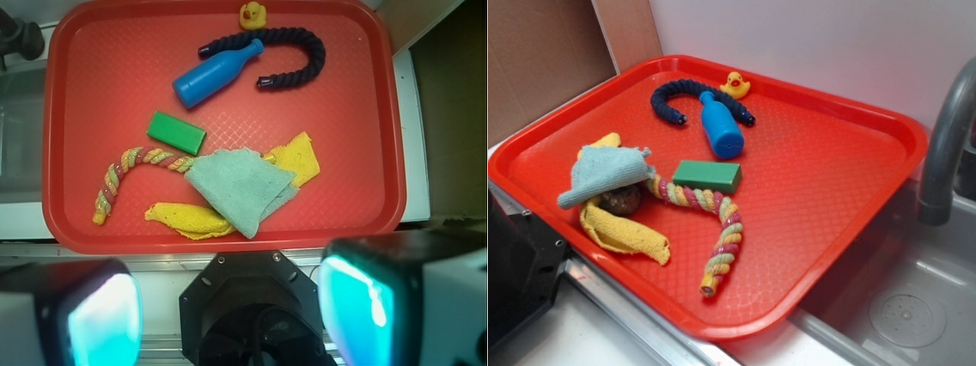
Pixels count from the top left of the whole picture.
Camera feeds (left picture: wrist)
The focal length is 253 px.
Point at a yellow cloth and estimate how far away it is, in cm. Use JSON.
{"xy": [190, 218], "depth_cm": 27.4}
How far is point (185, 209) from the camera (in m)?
0.278
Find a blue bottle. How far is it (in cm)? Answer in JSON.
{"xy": [214, 72], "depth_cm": 27.4}
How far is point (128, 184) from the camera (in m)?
0.286
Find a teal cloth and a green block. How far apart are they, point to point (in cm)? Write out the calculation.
Teal cloth: at (239, 188), depth ≈ 26.0 cm
Green block: at (176, 132), depth ≈ 28.1 cm
Gap in the image plane ≈ 9.4 cm
Depth gap = 28.1 − 26.0 = 2.1 cm
Distance = √(gap in the image plane² + depth gap²) = √(9.4² + 2.1²) = 9.6 cm
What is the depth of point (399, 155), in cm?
28.2
